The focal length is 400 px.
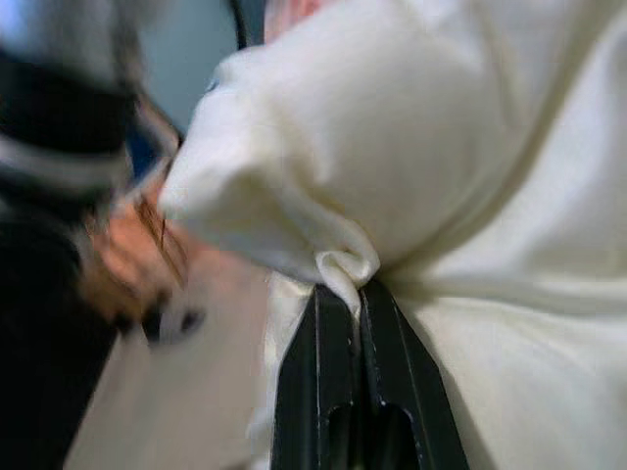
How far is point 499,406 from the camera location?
0.077 m

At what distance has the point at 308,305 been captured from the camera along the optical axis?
0.086 metres

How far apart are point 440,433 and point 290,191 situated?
0.166 feet

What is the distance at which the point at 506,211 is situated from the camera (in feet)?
0.294

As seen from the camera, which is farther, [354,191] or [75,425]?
[75,425]

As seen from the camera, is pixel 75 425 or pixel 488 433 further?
pixel 75 425

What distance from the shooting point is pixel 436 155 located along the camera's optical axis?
0.278 feet

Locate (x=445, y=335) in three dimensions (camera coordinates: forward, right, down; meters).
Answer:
(0.090, 0.030, 0.024)

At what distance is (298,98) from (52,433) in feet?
3.508

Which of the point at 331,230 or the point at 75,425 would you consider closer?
the point at 331,230

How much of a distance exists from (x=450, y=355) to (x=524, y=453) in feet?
0.069

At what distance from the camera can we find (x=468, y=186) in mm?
90

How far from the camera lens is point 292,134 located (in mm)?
80

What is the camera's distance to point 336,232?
0.087m

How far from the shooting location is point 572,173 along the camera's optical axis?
80 millimetres

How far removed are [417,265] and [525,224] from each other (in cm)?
2.6

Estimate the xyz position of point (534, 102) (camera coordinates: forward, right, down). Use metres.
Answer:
(0.081, 0.046, -0.026)

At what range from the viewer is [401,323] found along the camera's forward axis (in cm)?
8.2

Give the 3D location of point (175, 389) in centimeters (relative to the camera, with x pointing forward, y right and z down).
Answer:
(87.9, -30.0, 35.1)

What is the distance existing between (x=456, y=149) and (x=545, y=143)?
0.061ft
